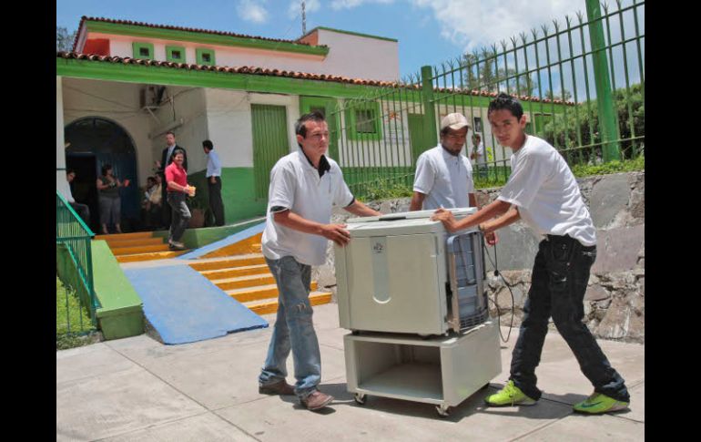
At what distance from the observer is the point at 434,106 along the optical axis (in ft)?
23.6

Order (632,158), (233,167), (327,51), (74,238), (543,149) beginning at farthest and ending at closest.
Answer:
(327,51) → (233,167) → (74,238) → (632,158) → (543,149)

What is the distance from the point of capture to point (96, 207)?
46.2 ft

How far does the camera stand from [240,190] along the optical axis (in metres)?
12.6

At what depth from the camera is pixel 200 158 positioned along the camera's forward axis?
12.7 meters

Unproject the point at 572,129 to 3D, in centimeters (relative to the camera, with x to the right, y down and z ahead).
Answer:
(249, -102, 632)

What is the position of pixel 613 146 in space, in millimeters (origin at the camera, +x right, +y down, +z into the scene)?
(2481, -705, 5309)

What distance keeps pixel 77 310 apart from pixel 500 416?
16.6ft

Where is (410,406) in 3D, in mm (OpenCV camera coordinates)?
(381, 1180, 3590)

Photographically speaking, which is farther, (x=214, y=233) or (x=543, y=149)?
(x=214, y=233)

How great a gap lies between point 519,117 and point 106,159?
12984mm

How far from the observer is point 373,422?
334cm

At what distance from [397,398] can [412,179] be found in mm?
4516

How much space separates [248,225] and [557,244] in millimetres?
9006

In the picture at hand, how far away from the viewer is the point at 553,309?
3.29 m

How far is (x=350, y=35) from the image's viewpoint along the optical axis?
71.5 ft

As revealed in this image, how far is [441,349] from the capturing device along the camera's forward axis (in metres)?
3.23

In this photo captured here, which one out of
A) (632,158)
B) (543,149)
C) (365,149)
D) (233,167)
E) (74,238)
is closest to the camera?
(543,149)

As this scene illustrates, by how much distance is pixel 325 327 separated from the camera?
6402 mm

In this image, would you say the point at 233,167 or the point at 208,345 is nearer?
the point at 208,345

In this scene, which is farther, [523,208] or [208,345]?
[208,345]

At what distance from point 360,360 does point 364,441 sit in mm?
661

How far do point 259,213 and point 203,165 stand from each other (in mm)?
1647
